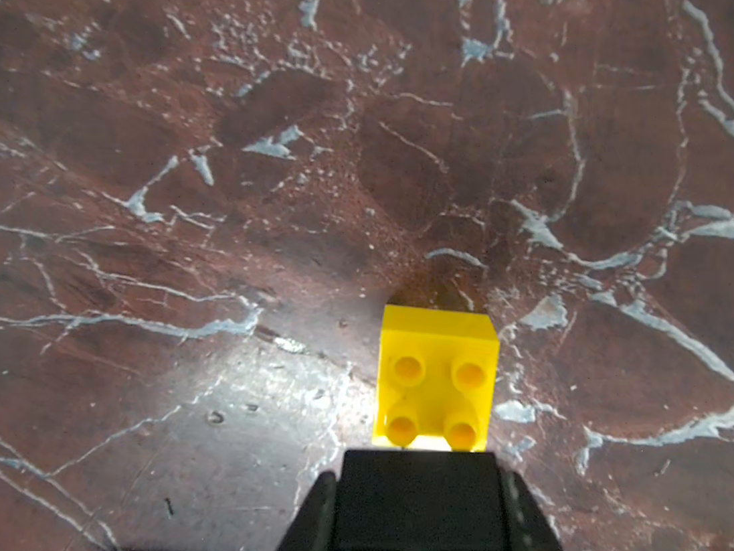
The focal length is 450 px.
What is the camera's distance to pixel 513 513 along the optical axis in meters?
0.080

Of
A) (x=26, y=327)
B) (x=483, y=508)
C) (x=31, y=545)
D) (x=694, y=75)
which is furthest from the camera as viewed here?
(x=31, y=545)

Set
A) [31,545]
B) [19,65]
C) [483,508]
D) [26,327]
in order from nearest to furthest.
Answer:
1. [483,508]
2. [19,65]
3. [26,327]
4. [31,545]

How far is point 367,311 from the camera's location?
14.0 centimetres

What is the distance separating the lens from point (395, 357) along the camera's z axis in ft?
0.396

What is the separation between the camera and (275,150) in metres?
0.130

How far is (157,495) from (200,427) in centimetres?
2.9

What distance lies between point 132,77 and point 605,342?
156 millimetres

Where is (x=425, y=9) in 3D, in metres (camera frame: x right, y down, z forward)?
(0.016, -0.067, 0.116)

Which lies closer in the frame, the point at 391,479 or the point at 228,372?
the point at 391,479

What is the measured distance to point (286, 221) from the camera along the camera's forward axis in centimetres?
13.5

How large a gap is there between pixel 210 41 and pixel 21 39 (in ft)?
0.170

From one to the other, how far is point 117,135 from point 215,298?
51 mm

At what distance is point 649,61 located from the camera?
11.2 centimetres

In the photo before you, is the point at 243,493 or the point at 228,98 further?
the point at 243,493

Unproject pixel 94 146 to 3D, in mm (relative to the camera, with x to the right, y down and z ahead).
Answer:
(-77, -35, 136)

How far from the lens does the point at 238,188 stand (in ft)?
0.441

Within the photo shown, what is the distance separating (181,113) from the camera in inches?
5.14

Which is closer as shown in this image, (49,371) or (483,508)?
(483,508)

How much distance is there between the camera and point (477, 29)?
11.5 cm

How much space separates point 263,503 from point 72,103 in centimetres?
12.9

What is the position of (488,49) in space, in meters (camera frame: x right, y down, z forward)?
(0.033, -0.058, 0.116)
